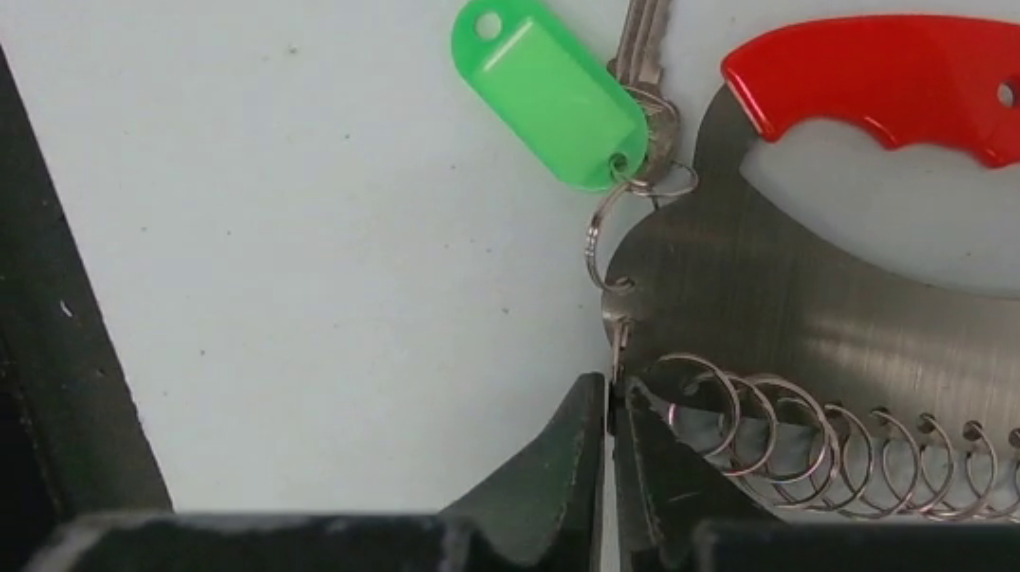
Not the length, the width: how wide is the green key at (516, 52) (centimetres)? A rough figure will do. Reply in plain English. The width across the green key at (516, 52) works out to 2 cm.
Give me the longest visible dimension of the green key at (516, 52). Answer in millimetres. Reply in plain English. Based on the photo, the length of the green key at (516, 52) is estimated at 48 mm.
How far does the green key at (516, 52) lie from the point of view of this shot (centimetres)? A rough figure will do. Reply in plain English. The distance between the lens and the green key at (516, 52) is 14 cm.
